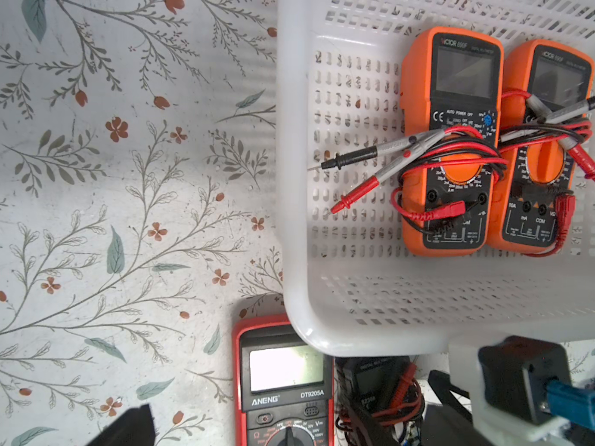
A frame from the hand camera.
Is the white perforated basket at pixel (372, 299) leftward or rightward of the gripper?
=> Right
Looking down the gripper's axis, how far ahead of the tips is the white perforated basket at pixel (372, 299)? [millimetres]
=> 120 mm
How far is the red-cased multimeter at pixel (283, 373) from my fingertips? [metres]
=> 0.150 m
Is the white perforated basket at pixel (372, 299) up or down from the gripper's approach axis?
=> Down
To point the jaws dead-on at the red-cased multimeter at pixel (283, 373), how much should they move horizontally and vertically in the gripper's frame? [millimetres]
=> Left by 1 mm, then down by 100 mm
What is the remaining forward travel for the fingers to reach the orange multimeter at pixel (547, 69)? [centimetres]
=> 24.0 cm
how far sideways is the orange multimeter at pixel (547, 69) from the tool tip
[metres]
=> Right by 0.236 m
